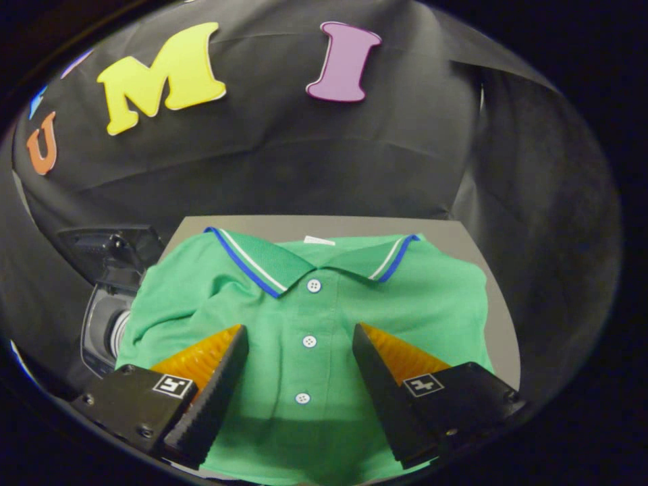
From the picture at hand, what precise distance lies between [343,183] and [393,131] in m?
0.239

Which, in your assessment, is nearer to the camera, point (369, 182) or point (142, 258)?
point (142, 258)

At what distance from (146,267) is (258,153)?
417mm

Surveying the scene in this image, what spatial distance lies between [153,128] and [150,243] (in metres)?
0.383

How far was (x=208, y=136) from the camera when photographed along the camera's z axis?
0.437 metres

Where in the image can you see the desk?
[442, 236]

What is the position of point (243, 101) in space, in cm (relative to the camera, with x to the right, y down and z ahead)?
(-17.3, -37.9, 38.5)

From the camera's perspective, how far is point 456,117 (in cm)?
37.8

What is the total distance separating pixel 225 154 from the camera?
0.496 meters

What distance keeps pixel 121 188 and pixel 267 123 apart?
53.2 cm

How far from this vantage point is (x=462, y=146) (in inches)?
16.87

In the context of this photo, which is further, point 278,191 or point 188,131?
point 278,191

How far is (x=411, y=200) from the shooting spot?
2.052 ft

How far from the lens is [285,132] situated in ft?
1.610

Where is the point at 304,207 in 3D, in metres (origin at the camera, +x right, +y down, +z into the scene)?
(-0.061, -0.132, 0.707)

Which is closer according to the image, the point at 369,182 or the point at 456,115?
the point at 456,115

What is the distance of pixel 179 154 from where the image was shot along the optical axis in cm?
45.0

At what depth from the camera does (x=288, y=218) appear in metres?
0.290
